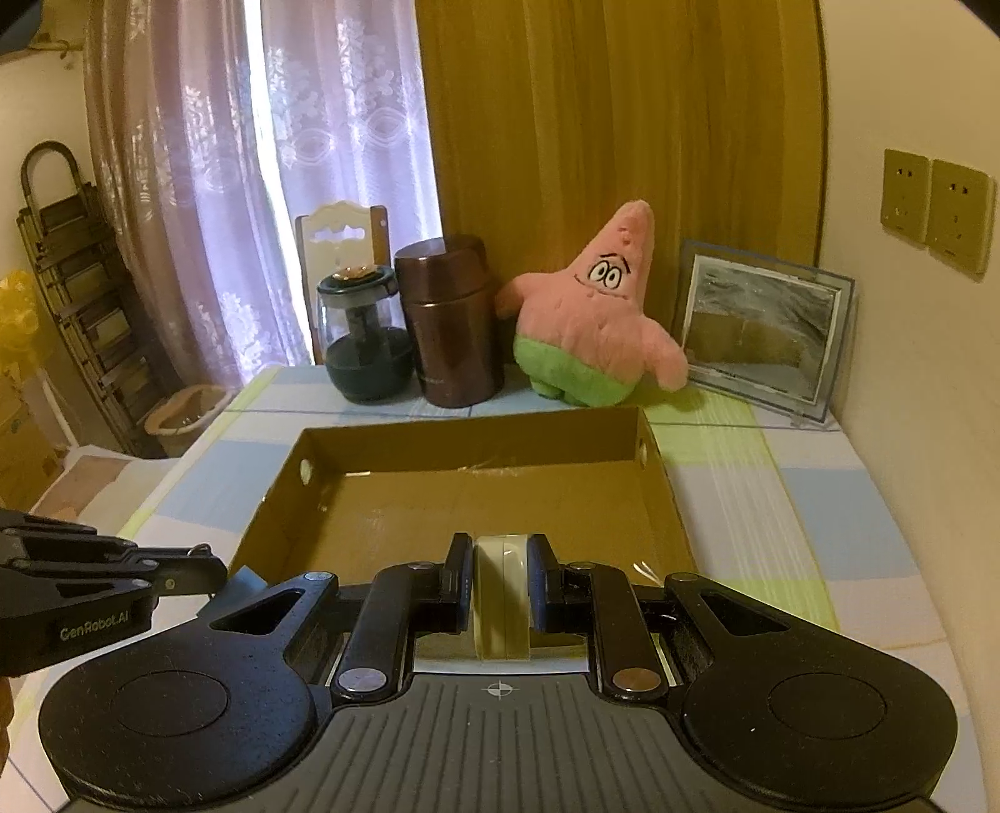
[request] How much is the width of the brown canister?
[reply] 10.4 centimetres, roughly.
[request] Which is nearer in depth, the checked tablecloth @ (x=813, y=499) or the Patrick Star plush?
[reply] It's the checked tablecloth.
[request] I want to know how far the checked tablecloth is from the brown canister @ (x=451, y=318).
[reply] It comes to 42.7 centimetres.
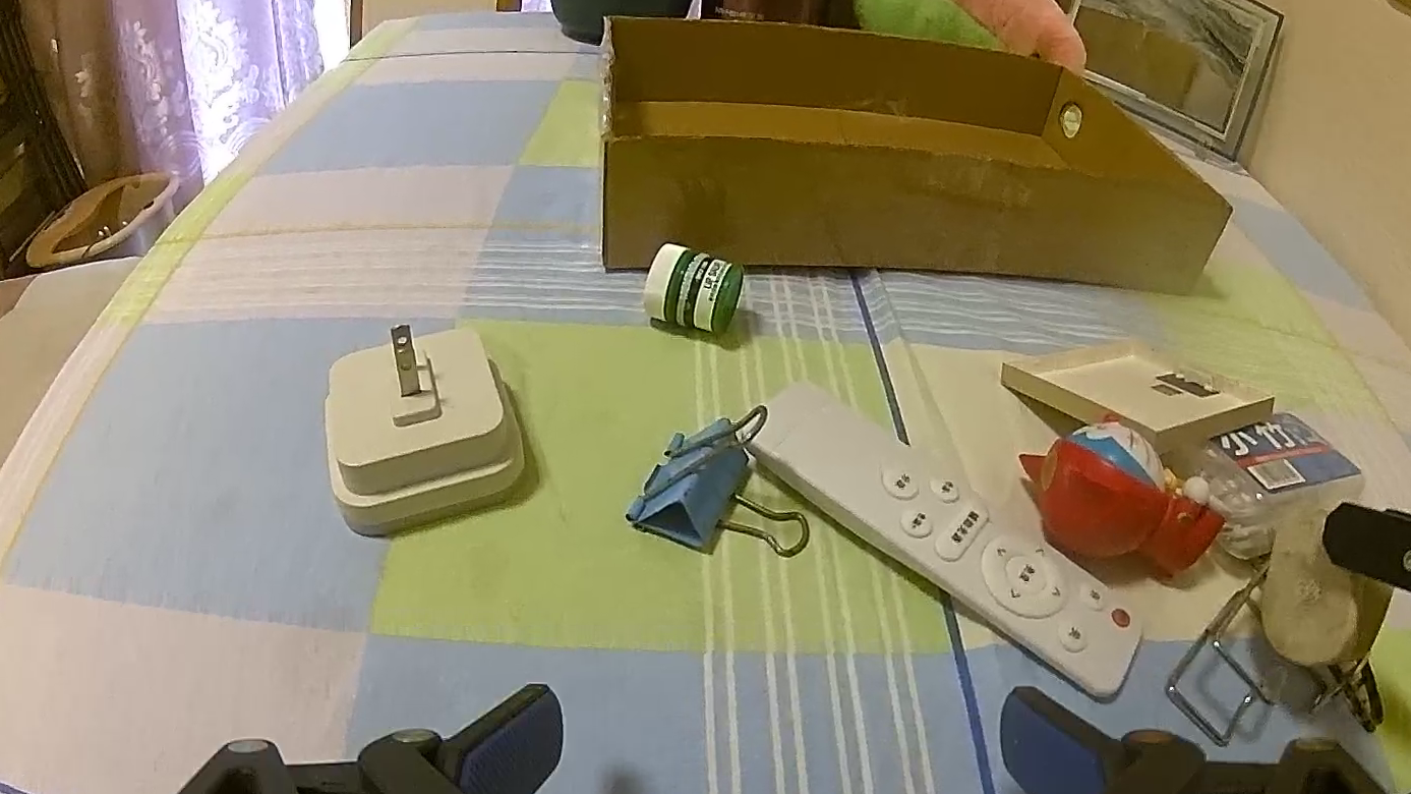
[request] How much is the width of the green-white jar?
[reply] 3.8 centimetres, roughly.
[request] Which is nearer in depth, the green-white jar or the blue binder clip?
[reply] It's the blue binder clip.
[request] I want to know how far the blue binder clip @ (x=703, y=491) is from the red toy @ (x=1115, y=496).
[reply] It comes to 12.7 centimetres.
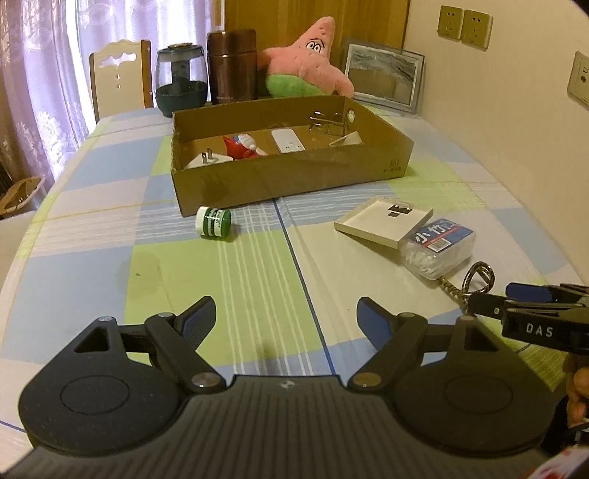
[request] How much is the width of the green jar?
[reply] 3.9 centimetres, roughly.
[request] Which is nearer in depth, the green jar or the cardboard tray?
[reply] It's the green jar.
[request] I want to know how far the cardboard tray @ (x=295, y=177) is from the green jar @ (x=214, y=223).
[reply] It comes to 11.6 centimetres.
